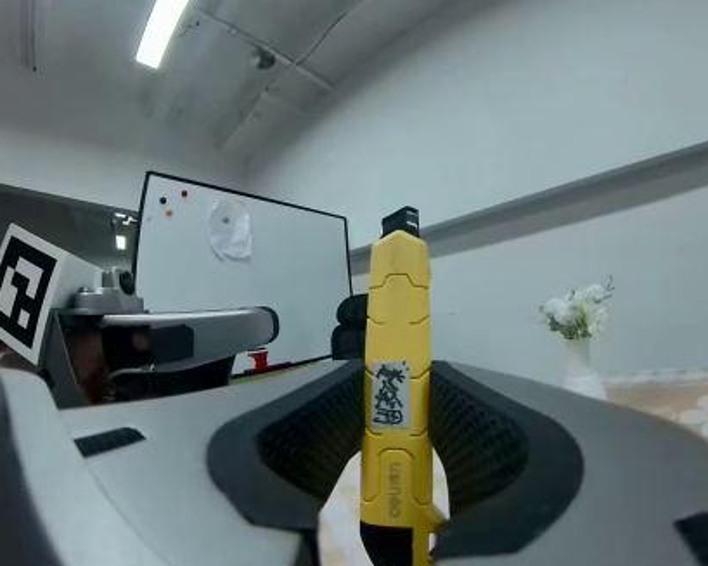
What's the depth to the yellow utility knife seen at column 397, row 321? No need to be exact. Answer in a sentence.
Answer: The camera's distance to the yellow utility knife seen at column 397, row 321 comes out to 0.11 m.
Tell me how far it is between the surface at column 326, row 443 and the yellow utility knife seen at column 397, row 321. No need to be exact. Answer in a sentence.
Answer: The vector from the surface at column 326, row 443 to the yellow utility knife seen at column 397, row 321 has a length of 0.05 m.
Tell me if the surface at column 298, row 419 is farther away than the surface at column 444, row 217. True or false?
Answer: false
Depth reading at the surface at column 556, row 180? No need to be exact. Answer in a sentence.
Answer: The camera is separated from the surface at column 556, row 180 by 0.88 m.
So is the surface at column 326, row 443 further from the camera than 0.2 m, would you say? True or false?
Answer: false
the depth at the surface at column 426, row 305? No need to be exact. Answer in a sentence.
Answer: From where the picture was taken, the surface at column 426, row 305 is about 0.11 m away.
Estimate the camera's range to the surface at column 227, row 229. No need to be exact. Answer in a sentence.
Answer: The camera's distance to the surface at column 227, row 229 comes out to 1.24 m.
What's the distance between the surface at column 298, row 419 and the surface at column 444, row 217? No need to be exact. Answer in a sentence.
Answer: The surface at column 298, row 419 and the surface at column 444, row 217 sit about 1.39 m from each other.
